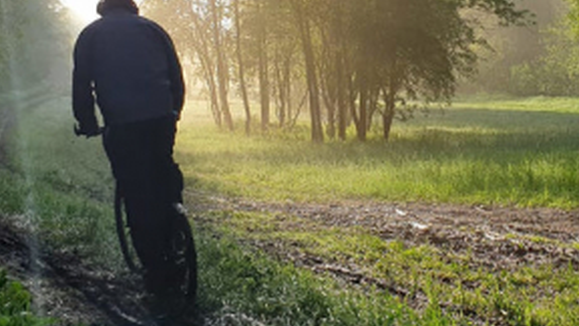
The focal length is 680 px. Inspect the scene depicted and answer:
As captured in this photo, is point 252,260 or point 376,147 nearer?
point 252,260

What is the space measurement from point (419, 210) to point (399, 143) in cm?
1408

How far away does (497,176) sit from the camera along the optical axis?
45.5 ft

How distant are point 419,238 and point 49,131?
92.5 feet

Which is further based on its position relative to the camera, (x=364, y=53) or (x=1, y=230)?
(x=364, y=53)

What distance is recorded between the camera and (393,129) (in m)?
34.4

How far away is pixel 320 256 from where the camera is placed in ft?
24.5

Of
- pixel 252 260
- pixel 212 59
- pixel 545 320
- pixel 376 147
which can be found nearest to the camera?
pixel 545 320

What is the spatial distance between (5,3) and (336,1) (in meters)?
19.1

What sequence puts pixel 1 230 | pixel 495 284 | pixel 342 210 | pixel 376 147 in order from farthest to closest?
pixel 376 147
pixel 342 210
pixel 1 230
pixel 495 284

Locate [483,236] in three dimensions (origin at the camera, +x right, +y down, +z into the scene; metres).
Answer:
(2.34, 0.88, 8.12)

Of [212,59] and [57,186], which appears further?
[212,59]

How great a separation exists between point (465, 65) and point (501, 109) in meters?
23.3

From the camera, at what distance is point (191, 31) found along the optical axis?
4360cm

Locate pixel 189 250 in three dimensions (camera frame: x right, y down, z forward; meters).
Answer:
(-0.83, 0.73, 6.08)

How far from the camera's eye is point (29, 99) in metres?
67.8

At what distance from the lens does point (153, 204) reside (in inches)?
242

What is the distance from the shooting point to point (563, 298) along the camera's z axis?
5.46 metres

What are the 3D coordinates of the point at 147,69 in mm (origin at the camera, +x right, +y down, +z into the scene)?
(-1211, -822, 6025)

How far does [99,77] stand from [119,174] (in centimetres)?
86

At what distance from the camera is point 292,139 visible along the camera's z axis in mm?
29558

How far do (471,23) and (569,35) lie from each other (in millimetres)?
12435

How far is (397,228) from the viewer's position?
9009mm
